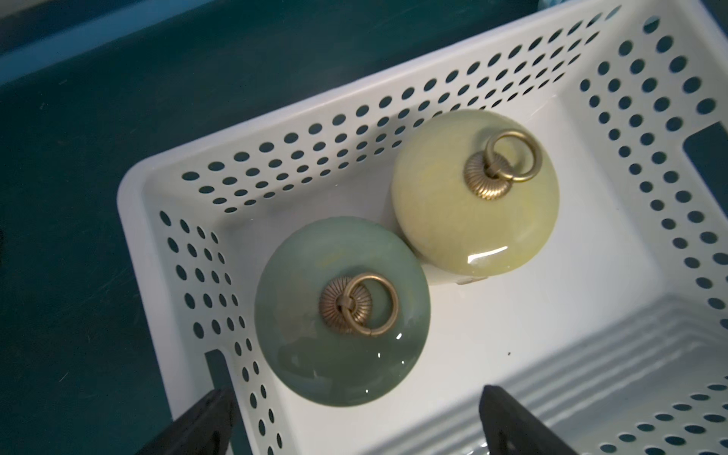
If the gripper moved left, as seen from its wrist camera, would that carry it toward the yellow tea canister at (473,193)?
No
After turning the image a quarter turn clockwise, would the green tea canister at (342,314) sit below or above the yellow tea canister at (473,193)?
Above
With y measured upward from the image's bottom edge, is the y of the yellow tea canister at (473,193) greater than the y of the green tea canister at (342,314)?
Yes
